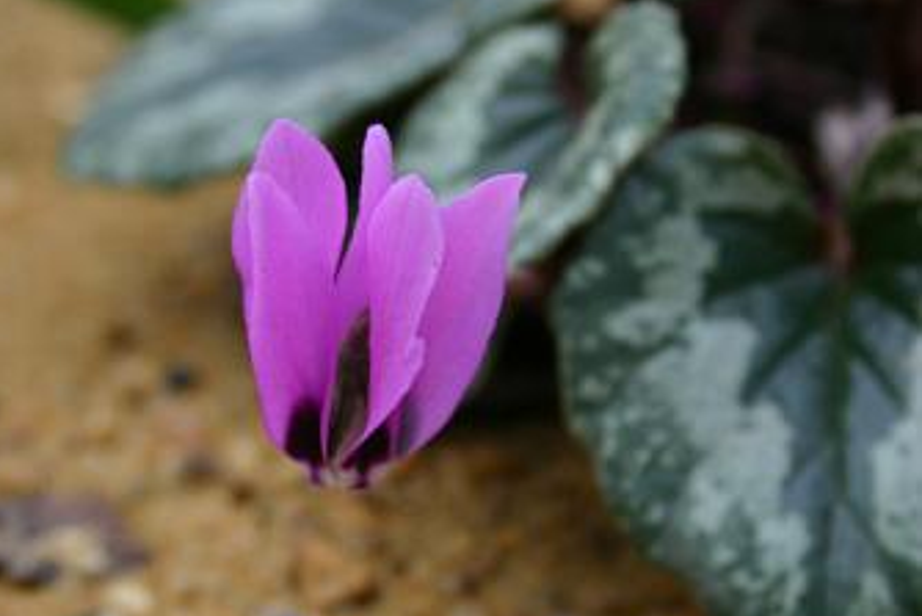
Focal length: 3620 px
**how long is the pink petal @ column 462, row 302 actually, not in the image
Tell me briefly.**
0.6 inches or so.

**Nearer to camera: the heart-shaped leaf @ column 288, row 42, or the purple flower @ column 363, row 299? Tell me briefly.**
The purple flower, I think.

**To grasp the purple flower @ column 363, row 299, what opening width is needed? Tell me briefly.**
Probably around 0.7 inches.

